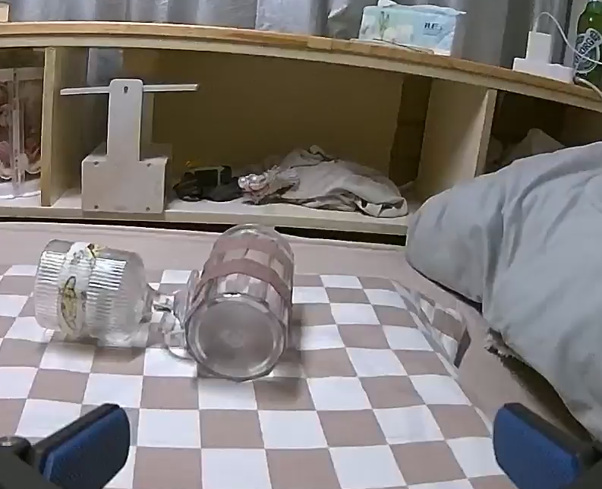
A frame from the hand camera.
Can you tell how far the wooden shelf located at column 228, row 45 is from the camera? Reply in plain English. 770mm from the camera.
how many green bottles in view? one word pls One
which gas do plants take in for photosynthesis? Carbon dioxide
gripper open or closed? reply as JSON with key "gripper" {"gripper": "open"}
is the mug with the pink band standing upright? No, it's on its side
